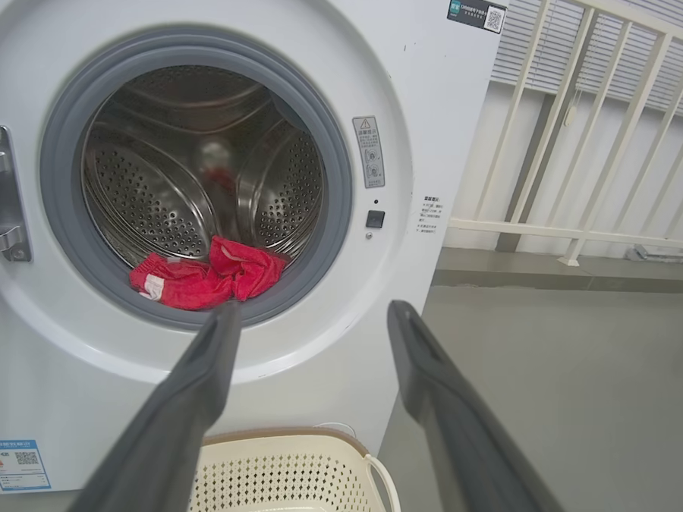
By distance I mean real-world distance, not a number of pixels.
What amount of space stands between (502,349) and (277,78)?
0.96 meters

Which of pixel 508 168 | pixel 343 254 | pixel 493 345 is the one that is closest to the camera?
pixel 343 254

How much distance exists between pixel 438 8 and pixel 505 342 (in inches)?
37.44

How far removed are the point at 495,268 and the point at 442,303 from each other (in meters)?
0.34

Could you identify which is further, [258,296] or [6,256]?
[258,296]

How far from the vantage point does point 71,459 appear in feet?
1.50

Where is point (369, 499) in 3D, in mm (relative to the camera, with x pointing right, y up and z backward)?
(38, -321, -487)

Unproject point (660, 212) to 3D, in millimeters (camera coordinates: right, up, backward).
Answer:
(1338, 182, -1601)

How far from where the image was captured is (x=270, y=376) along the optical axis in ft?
1.60

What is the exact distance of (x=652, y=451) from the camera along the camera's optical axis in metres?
0.79

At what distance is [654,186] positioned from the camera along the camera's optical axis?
154.0cm

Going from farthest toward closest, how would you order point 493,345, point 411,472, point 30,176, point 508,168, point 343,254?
point 508,168
point 493,345
point 411,472
point 343,254
point 30,176

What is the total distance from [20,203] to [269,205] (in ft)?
1.46

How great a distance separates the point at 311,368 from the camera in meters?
0.50

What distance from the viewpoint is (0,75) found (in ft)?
0.94

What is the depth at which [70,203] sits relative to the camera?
0.35m

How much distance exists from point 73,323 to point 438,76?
1.592 ft

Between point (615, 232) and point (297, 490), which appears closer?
point (297, 490)

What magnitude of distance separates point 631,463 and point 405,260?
0.69 meters

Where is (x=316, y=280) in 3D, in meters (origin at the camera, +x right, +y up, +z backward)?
(-0.031, -0.031, -0.466)

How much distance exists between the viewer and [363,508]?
50.0 cm

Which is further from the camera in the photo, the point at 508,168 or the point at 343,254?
the point at 508,168

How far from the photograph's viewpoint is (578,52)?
1.20 metres
